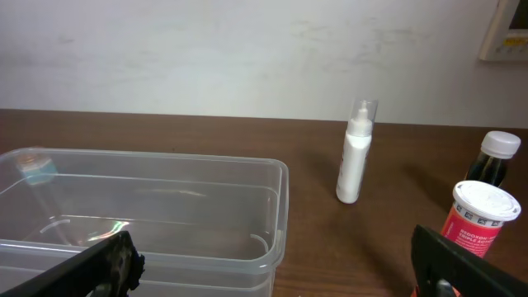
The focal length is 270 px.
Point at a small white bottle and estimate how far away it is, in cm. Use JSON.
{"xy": [358, 137], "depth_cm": 32.0}
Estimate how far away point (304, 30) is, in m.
0.53
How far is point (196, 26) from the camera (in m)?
0.55
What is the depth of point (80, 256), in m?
0.07
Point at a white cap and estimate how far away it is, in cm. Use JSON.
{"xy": [501, 143], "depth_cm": 28.5}
